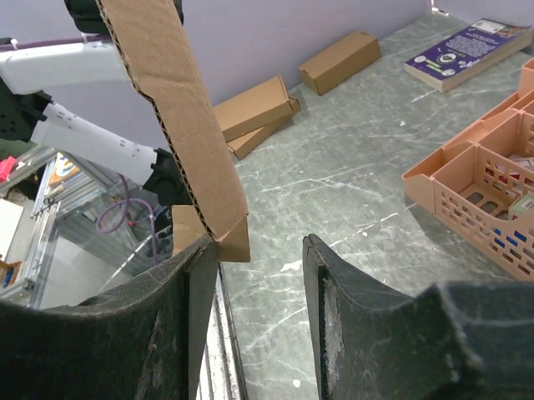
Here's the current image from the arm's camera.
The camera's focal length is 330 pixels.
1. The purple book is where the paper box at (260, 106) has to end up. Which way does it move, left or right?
right
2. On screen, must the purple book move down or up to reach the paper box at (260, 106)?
down
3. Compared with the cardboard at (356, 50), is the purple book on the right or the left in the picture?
right
